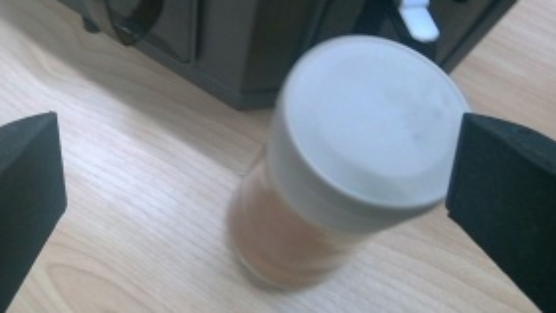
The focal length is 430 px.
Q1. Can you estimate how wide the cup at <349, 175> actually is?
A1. 4.5 cm

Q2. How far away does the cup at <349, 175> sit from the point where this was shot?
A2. 10.9 cm

